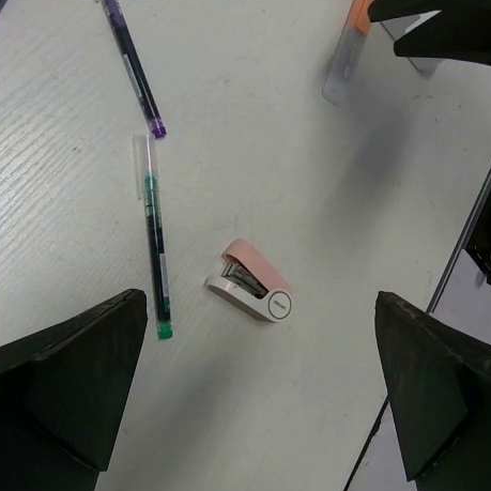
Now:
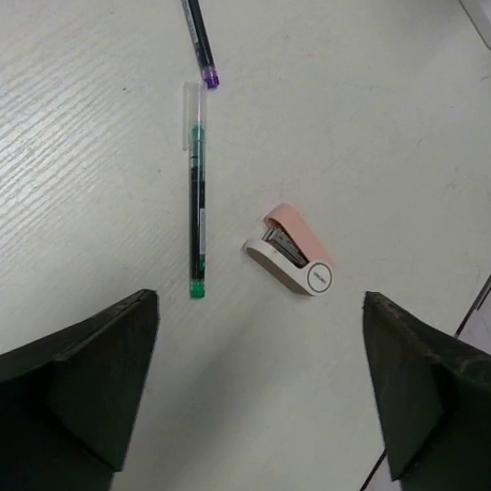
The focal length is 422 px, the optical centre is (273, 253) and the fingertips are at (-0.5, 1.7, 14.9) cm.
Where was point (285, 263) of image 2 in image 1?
[245, 295]
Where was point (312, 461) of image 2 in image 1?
[294, 472]
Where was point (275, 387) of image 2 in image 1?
[248, 411]
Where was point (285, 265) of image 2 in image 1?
[245, 298]
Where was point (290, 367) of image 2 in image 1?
[261, 390]
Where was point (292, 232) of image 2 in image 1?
[249, 265]
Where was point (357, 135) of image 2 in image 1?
[303, 164]
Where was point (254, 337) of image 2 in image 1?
[223, 367]
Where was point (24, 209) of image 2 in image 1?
out of view
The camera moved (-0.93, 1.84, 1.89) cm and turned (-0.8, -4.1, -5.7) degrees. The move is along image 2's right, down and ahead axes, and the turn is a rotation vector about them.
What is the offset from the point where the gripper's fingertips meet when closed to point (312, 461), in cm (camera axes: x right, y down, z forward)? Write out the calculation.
Match in image 1: (294, 472)
Lens distortion: too large to triangulate
Depth by eye ≈ 32.5 cm
Right of the camera ≈ 3.1 cm
Down from the camera ≈ 16.2 cm
Offset = (right, down, depth) - fingertips = (3.1, 16.2, 32.5) - (-0.5, 1.7, 14.9) = (3.6, 14.5, 17.6) cm
If I closed now, would that point be between the fingertips? no
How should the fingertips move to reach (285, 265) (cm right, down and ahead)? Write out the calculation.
Match in image 1: (245, 298)
Lens distortion: small
Corrected for the turn = (245, 298) rotated by (0.8, 4.1, 5.7) degrees = (271, 290)
Shift in y = 290 - 265 = 25 px
Pixels from centre = 290 - 253 = 37 px
Depth = (focal length * move down - pixels from centre * move ahead) / shift = (422 * 1.84 - 37 * 1.89) / 25 = (776.48 - 69.93) / 25 = 706.55 / 25 = 28.3 cm
Right of the camera = (x - centre x) * depth / focal length = (285 - 273) * 28.3 / 422 = 0.8 cm
Down from the camera = (y - centre y) * depth / focal length = (265 - 253) * 28.3 / 422 = 0.8 cm
Offset = (right, down, depth) - fingertips = (0.8, 0.8, 28.3) - (-0.5, 1.7, 14.9) = (1.3, -0.9, 13.4) cm
If I closed now, would that point be between the fingertips? no
